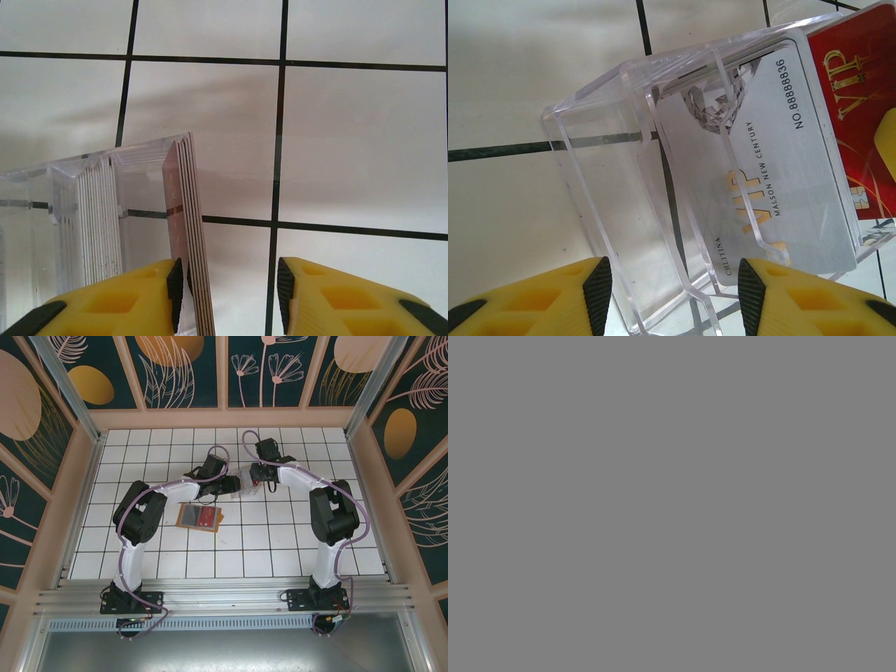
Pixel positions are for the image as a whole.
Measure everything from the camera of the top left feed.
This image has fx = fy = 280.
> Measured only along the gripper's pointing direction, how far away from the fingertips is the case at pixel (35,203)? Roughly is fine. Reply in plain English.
77 mm from the fingertips.
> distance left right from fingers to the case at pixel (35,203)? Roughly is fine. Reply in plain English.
From here, 121 mm left.
